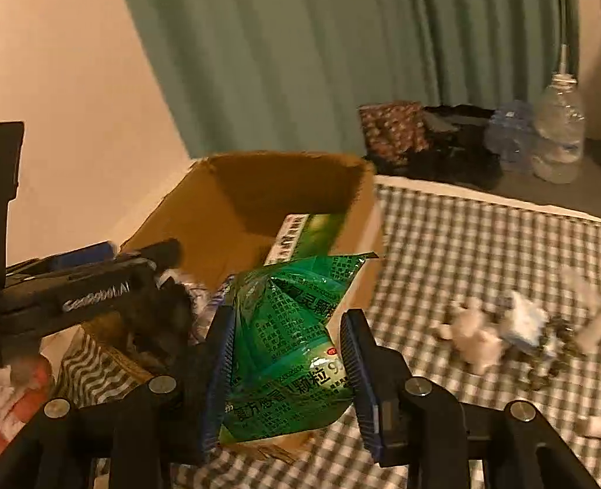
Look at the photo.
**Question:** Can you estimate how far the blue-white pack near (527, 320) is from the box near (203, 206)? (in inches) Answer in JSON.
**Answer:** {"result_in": 16.2}

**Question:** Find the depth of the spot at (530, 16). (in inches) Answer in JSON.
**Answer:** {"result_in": 50.3}

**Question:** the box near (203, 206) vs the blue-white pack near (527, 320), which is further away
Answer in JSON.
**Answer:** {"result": "box"}

